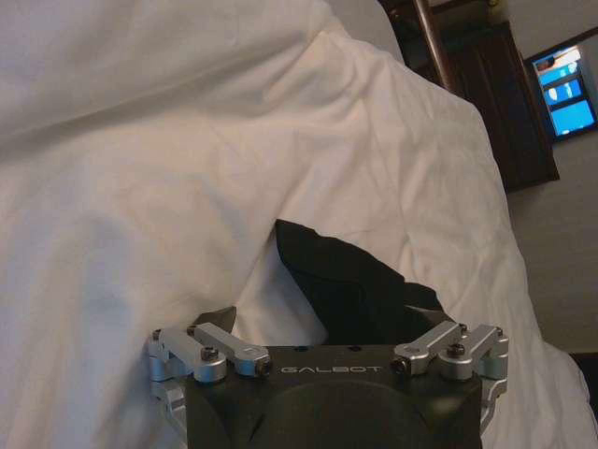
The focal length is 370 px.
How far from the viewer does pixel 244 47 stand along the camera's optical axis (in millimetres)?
235

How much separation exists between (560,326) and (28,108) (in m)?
3.932

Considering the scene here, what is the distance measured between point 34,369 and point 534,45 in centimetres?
358.0

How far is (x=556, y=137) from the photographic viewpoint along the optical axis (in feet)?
9.387

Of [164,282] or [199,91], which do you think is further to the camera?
[199,91]

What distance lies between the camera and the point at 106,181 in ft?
0.523

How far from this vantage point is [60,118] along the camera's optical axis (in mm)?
153

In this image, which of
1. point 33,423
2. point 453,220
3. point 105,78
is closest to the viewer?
point 33,423

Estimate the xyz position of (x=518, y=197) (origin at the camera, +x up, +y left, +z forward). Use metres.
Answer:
(0.268, -1.843, 3.104)

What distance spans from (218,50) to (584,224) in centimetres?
356.3

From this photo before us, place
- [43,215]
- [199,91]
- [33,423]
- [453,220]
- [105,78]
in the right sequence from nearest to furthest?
[33,423] → [43,215] → [105,78] → [199,91] → [453,220]

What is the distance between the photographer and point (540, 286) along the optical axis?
124.87 inches

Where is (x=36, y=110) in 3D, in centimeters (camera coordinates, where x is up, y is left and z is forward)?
(4.7, 10.5, 14.5)

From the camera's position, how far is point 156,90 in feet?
0.622

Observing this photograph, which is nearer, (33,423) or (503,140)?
(33,423)

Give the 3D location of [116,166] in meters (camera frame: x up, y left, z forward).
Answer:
(0.029, 0.084, 0.166)

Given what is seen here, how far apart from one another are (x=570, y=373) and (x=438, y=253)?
4.409ft

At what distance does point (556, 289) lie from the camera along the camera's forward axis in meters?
3.115

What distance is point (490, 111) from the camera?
104.00 inches

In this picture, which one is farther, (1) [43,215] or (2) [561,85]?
(2) [561,85]

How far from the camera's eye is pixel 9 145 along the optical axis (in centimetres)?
14.0

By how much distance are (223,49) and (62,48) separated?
3.70 inches

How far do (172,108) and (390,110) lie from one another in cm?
32.6
